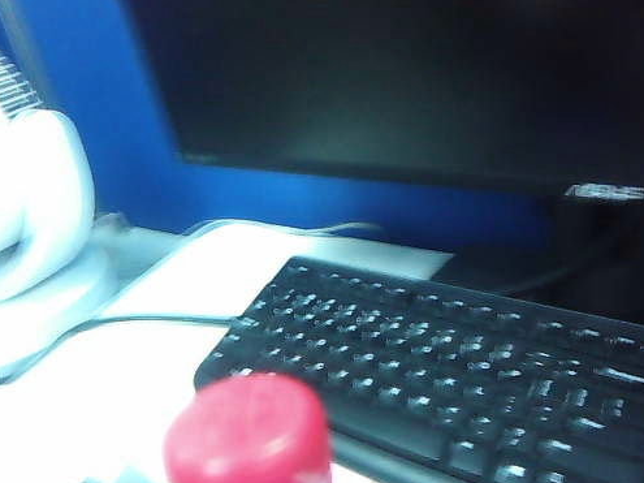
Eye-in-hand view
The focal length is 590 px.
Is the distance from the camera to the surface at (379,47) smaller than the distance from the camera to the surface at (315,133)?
yes
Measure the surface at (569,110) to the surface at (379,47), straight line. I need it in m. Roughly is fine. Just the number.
0.10
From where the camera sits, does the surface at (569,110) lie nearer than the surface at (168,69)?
yes
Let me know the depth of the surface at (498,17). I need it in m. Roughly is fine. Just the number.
0.29
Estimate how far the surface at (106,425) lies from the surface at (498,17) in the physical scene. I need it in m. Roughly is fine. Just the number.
0.36
